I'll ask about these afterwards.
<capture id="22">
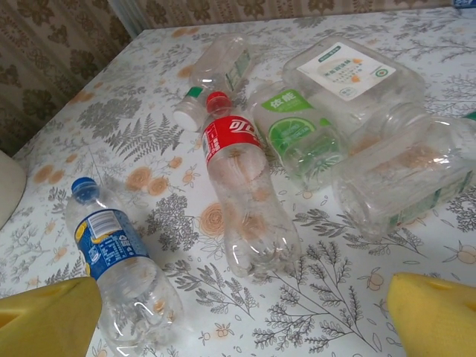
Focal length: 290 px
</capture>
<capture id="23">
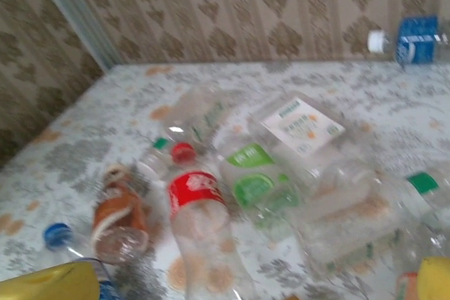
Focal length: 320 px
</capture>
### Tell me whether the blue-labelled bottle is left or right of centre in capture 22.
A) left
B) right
A) left

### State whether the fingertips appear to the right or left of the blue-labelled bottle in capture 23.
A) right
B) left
B) left

